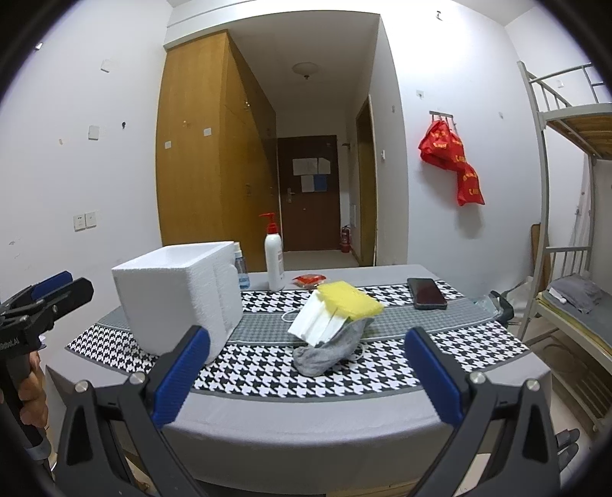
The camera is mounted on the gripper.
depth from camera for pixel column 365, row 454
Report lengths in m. around 0.19 meters
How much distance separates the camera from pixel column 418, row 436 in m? around 0.19 meters
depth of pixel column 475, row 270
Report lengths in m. around 1.49 meters
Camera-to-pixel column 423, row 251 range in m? around 1.48 meters
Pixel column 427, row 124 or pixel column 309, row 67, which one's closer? pixel column 427, row 124
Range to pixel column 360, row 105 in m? around 2.33 meters
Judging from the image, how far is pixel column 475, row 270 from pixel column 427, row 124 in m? around 1.14 meters
